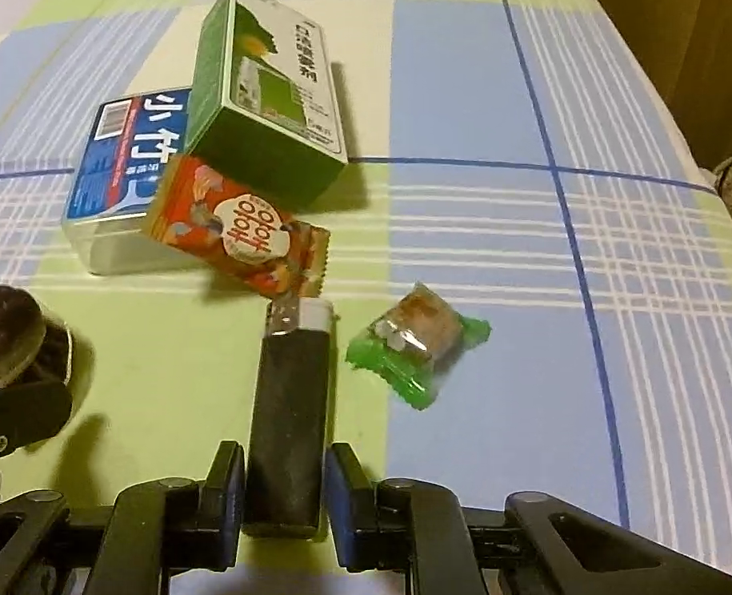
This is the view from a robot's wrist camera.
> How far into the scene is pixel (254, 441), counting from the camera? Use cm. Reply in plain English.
14.7 centimetres from the camera.
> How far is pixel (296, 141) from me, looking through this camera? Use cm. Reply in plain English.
About 21.7 centimetres.
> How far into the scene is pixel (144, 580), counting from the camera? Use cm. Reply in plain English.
Approximately 6.3 centimetres.
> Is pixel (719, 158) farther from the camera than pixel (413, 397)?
Yes
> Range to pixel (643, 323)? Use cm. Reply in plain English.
It's about 21.1 centimetres away.
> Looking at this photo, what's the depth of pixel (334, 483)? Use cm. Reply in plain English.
Roughly 11.9 centimetres.
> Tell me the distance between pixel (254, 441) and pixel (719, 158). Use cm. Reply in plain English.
About 91.6 centimetres.
